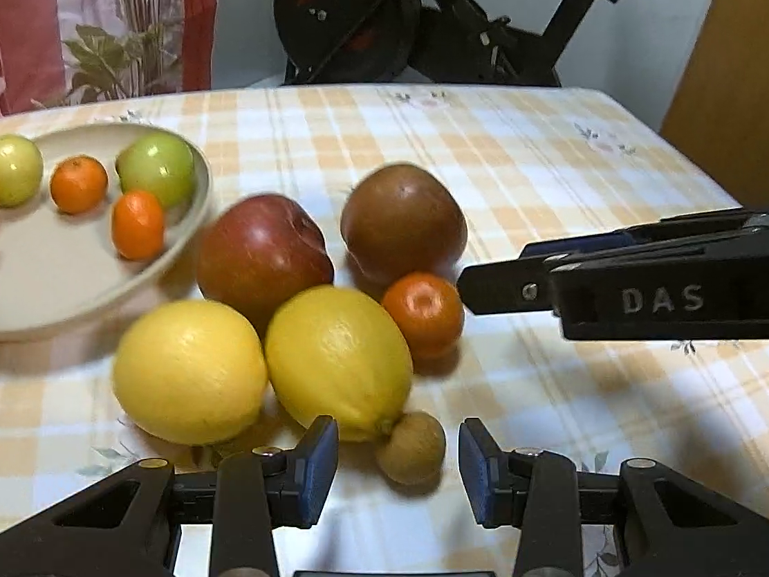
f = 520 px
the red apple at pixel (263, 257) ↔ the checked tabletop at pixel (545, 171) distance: 10.7 inches.
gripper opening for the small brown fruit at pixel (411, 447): 1.2 inches.
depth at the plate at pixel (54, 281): 9.4 inches.
